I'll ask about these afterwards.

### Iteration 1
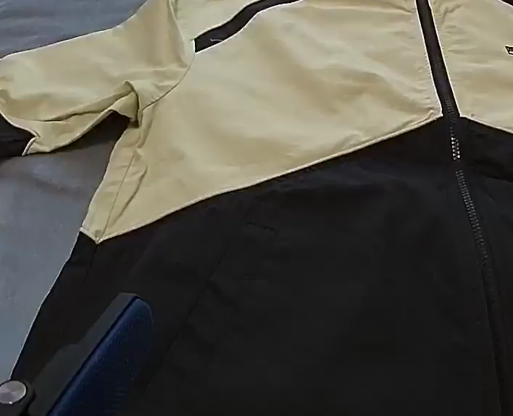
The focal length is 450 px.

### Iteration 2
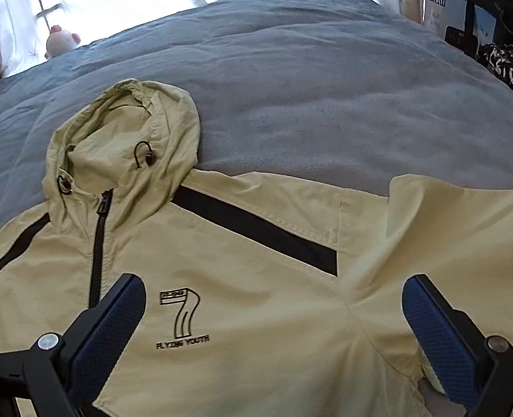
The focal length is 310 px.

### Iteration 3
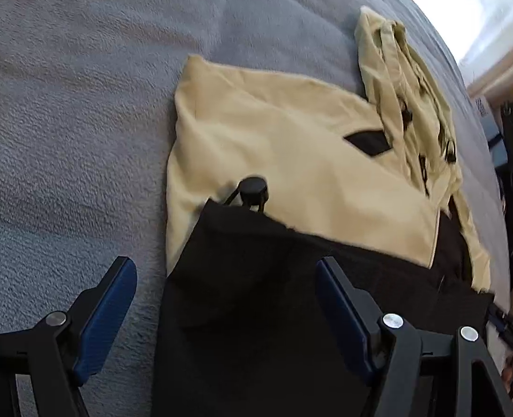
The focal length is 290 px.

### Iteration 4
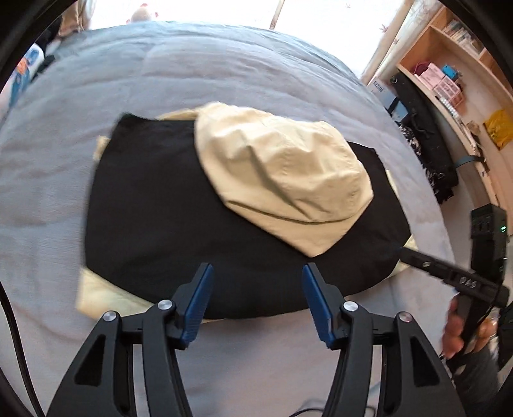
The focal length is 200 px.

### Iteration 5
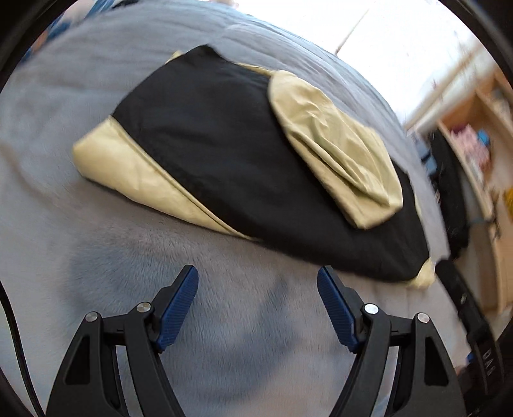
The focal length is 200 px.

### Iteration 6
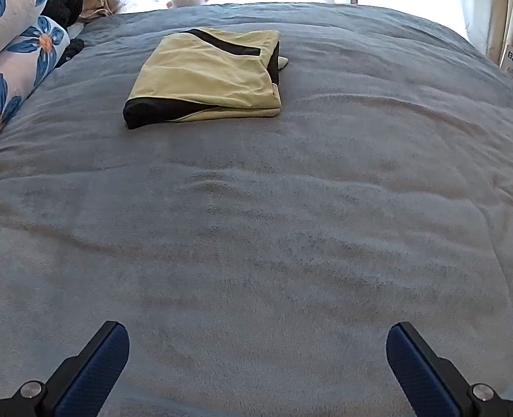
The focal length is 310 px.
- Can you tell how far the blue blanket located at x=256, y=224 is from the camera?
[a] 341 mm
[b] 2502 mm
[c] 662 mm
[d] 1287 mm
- a
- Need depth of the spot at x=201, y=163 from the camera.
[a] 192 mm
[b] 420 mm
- b
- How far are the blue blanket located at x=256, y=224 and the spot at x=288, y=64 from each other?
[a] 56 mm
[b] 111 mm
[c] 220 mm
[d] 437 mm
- d
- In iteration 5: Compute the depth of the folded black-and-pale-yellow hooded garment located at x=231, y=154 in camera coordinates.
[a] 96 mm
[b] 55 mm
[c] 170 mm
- c
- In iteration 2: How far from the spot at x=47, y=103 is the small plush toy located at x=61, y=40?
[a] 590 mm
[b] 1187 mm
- a
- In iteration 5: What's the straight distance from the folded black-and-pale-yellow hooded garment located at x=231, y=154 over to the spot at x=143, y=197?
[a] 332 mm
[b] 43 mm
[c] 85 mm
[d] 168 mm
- c
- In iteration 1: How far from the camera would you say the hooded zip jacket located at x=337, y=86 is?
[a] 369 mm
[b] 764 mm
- a
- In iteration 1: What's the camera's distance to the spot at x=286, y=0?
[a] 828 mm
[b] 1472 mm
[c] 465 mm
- c
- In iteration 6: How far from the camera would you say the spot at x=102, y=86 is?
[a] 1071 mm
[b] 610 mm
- b
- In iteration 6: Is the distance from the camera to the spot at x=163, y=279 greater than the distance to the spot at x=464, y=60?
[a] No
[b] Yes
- a
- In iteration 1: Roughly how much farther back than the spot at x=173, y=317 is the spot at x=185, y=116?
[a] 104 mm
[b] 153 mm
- a
